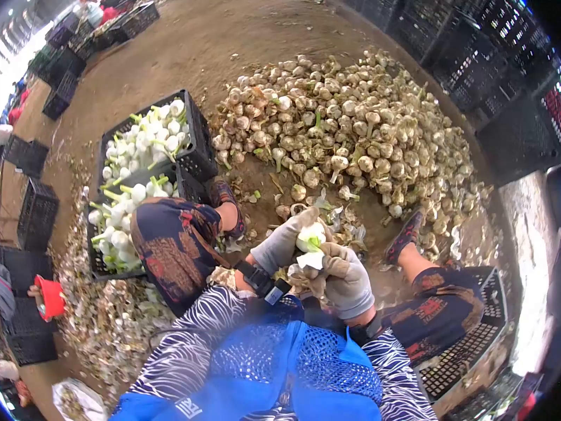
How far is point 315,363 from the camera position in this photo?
9.17 inches

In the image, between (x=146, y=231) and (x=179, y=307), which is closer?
(x=146, y=231)

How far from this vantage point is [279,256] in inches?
14.28

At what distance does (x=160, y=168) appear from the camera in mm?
596

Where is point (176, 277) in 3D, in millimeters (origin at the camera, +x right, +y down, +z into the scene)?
(-179, 116, 328)

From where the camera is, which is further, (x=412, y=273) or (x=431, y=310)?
(x=412, y=273)

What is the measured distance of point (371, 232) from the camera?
2.400 ft

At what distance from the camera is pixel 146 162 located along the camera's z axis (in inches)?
24.93

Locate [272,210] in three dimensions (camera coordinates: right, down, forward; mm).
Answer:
(-28, -1, 778)

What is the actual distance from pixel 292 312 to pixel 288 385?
0.19 m

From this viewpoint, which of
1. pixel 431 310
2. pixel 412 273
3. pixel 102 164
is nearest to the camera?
pixel 431 310

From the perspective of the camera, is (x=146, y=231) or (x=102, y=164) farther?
(x=102, y=164)

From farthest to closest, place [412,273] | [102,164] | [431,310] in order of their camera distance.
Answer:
1. [102,164]
2. [412,273]
3. [431,310]

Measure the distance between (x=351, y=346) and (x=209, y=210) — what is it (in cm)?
42.9

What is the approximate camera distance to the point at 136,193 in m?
0.56

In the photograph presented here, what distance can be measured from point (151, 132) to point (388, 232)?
2.901 feet

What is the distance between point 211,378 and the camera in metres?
0.19

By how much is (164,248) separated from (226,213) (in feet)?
1.06

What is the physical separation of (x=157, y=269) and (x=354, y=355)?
0.34 metres

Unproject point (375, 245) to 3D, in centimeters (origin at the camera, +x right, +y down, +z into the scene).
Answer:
(33.6, 12.1, 70.4)

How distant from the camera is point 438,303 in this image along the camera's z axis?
1.003ft

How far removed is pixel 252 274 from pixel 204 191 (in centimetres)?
51.8

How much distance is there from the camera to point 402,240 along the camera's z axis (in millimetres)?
644
